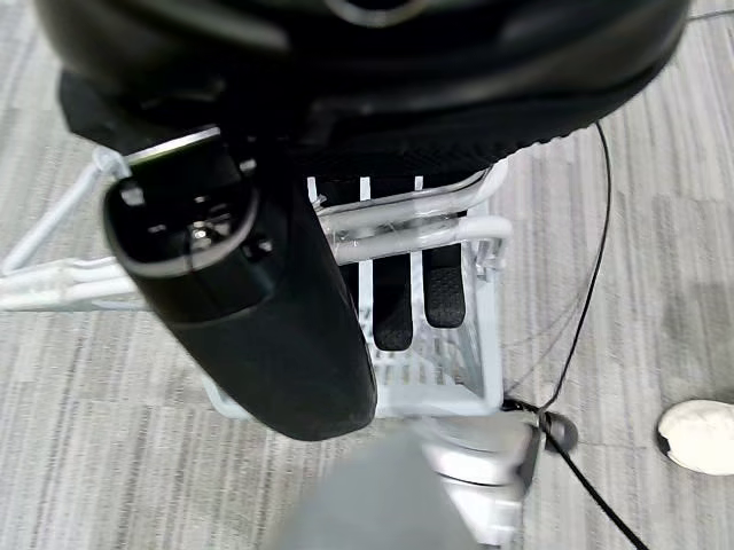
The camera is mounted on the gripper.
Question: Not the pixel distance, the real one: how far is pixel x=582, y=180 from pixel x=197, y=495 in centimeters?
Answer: About 91.6 cm.

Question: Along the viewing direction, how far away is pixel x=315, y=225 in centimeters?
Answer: About 6.1 cm.

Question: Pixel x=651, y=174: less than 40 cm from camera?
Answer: No.

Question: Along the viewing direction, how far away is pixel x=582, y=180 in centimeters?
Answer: About 70.8 cm.

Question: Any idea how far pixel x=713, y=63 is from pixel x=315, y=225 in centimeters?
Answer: About 122.8 cm.

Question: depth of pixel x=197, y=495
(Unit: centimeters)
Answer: About 56.3 cm.

